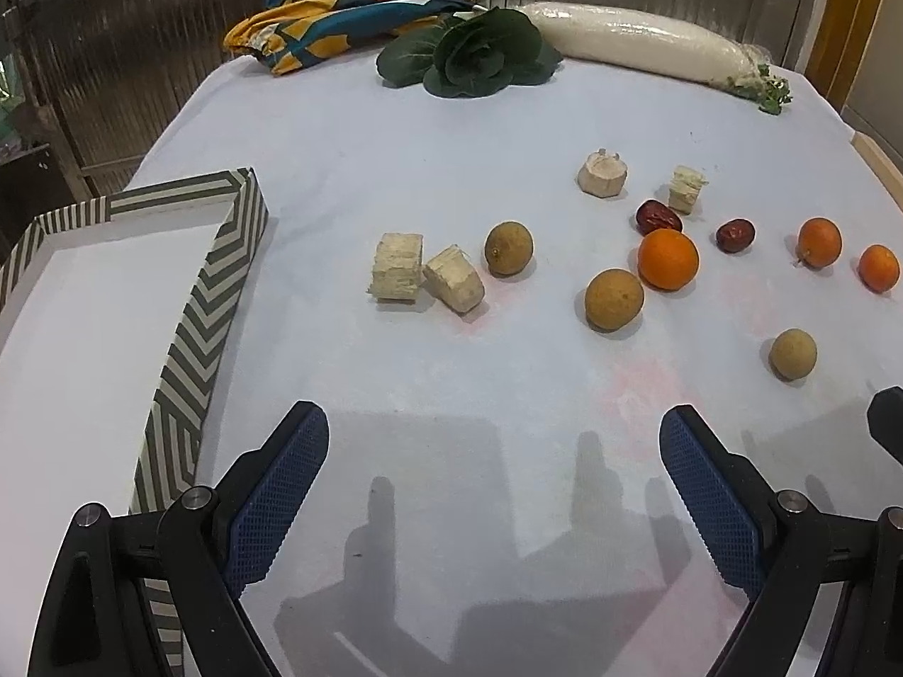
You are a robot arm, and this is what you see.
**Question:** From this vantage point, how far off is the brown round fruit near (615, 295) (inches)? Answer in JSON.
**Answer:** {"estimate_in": 7.2}

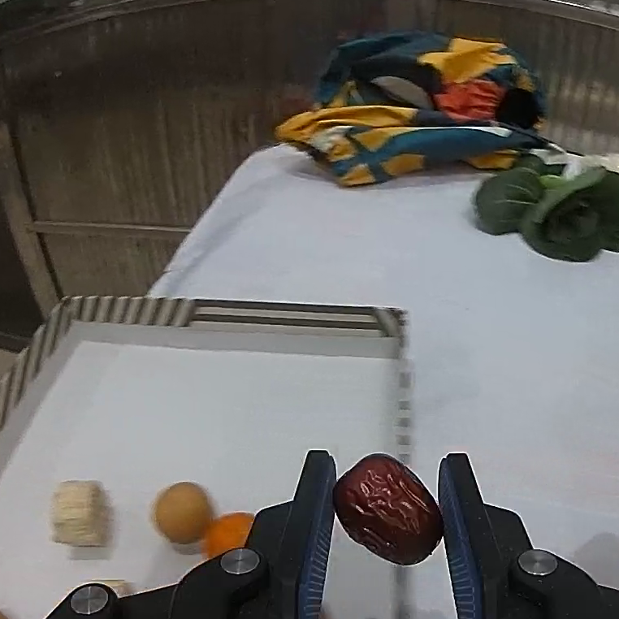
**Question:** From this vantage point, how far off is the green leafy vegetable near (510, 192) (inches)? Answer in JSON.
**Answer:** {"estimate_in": 16.9}

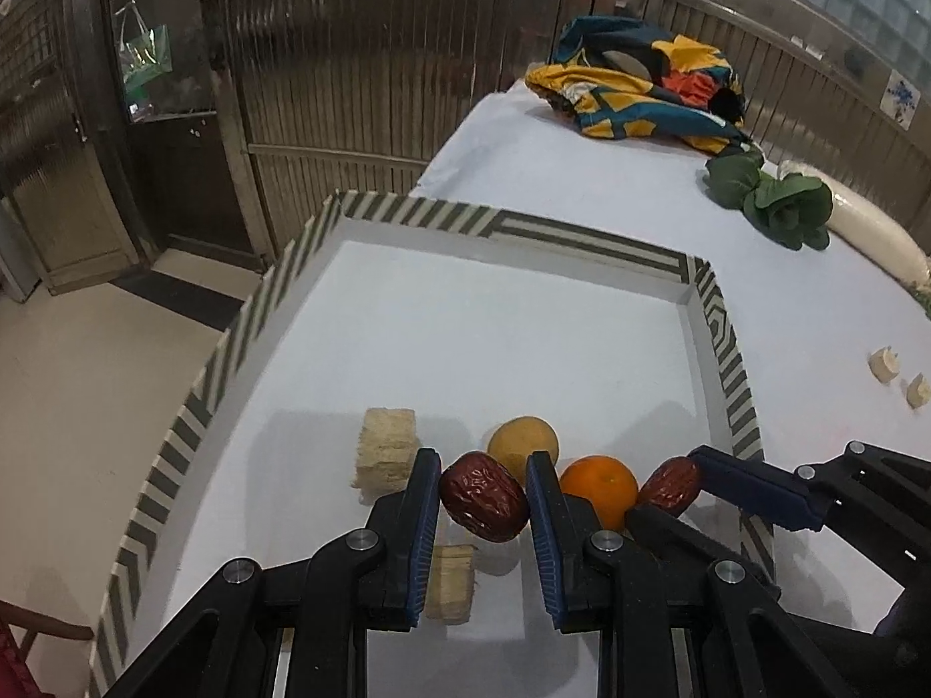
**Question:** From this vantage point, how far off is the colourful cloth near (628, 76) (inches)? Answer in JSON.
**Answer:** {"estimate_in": 14.2}

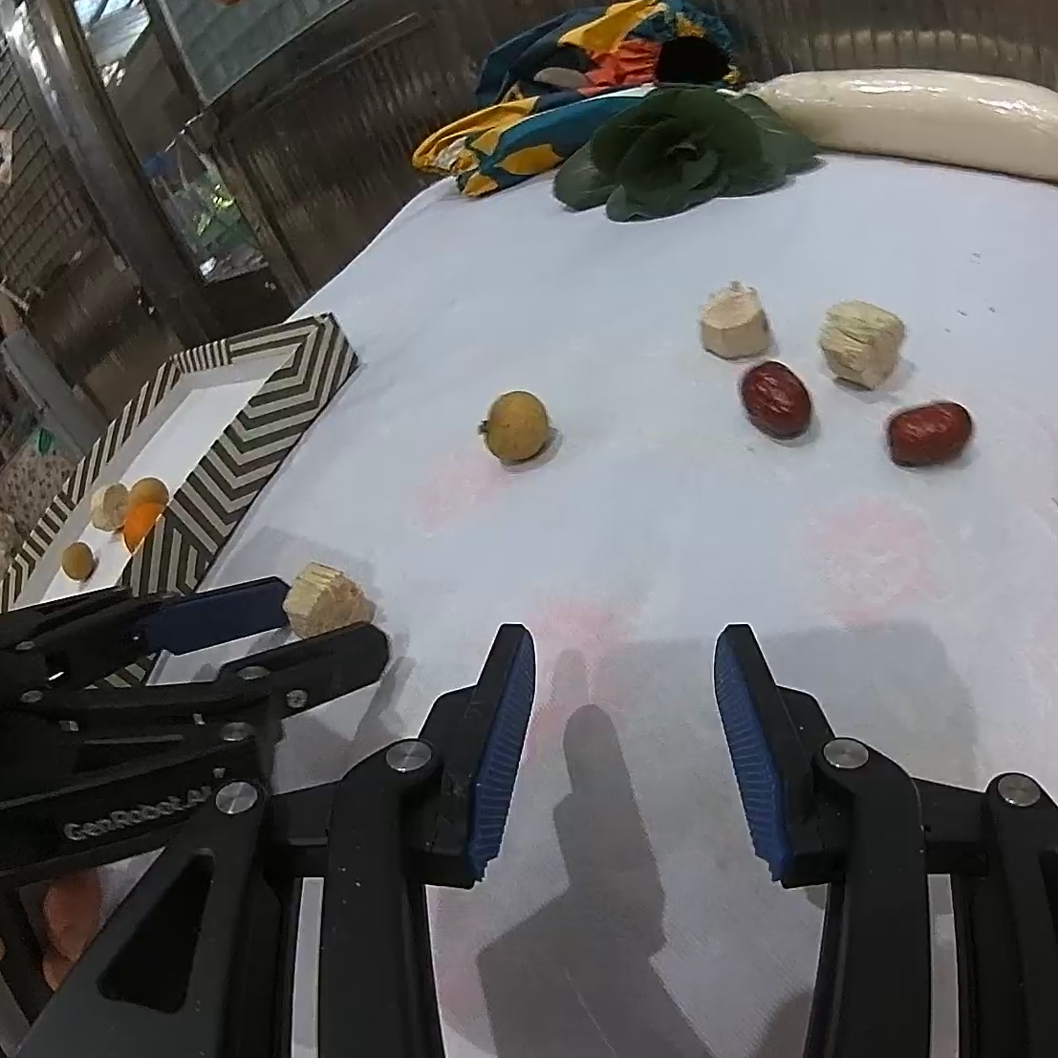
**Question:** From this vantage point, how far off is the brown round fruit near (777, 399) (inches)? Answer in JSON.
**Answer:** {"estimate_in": 7.2}

